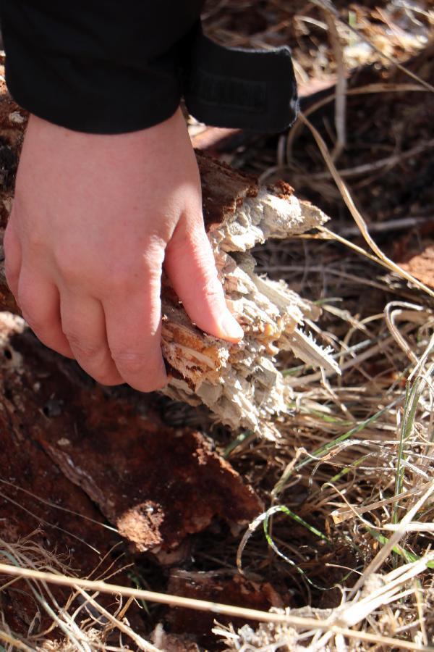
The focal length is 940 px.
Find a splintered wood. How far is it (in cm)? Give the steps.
Pixel: (249, 301)
Edges: (234, 427), (254, 179)
Size in the image = sqrt((254 - 234)^2 + (427 - 179)^2) = 249 px
True size ≈ 12.8 cm
Depth = focal length * true size / size in the image = 940 * 12.8 / 249 = 48.3 cm
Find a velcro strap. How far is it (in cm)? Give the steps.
Pixel: (239, 86)
Edges: (183, 70), (297, 102)
Size in the image = sqrt((297 - 183)^2 + (102 - 70)^2) = 118 px
True size ≈ 5.6 cm
Depth = focal length * true size / size in the image = 940 * 5.6 / 118 = 44.6 cm
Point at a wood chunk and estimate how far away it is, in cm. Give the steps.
Pixel: (219, 595)
Edges: (167, 612), (275, 592)
Size in the image = sqrt((275 - 167)^2 + (612 - 592)^2) = 110 px
True size ≈ 5.7 cm
Depth = focal length * true size / size in the image = 940 * 5.7 / 110 = 48.7 cm
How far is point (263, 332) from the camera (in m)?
0.477
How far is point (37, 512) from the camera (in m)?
0.499
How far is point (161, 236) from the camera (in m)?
0.418
